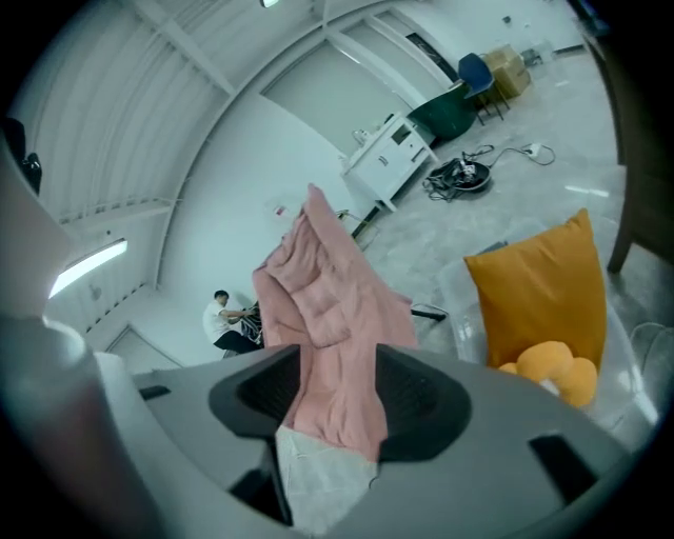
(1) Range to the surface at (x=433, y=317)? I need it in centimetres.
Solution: Its depth is about 76.2 cm.
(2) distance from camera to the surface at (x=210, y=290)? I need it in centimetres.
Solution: About 247.8 cm from the camera.
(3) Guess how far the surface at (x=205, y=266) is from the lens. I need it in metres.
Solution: Somewhere near 2.300 m.
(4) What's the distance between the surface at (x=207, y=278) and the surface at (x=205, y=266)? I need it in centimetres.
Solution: Around 22.9 cm, point to point.
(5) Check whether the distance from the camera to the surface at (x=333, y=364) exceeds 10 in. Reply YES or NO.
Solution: YES
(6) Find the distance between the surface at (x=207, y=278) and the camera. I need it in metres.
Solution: Close to 2.388 m.
